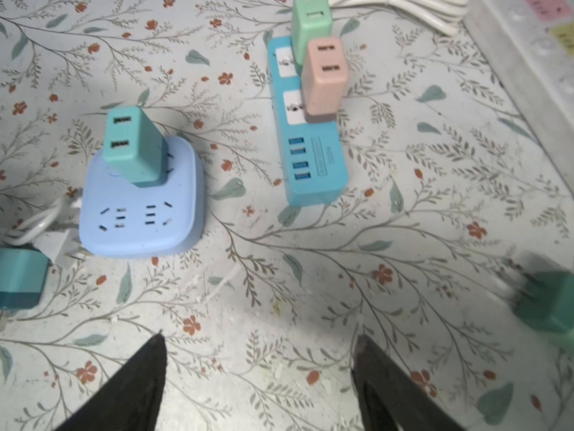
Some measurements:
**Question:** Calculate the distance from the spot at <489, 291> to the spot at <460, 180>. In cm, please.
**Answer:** 9.0

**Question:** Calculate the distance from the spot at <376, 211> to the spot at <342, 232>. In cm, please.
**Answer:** 3.7

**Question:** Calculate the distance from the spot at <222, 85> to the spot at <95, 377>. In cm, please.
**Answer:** 27.8

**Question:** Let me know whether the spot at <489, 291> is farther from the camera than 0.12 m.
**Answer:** Yes

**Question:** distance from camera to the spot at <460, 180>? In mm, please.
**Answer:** 240

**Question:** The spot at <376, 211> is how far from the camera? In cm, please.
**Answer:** 22.8

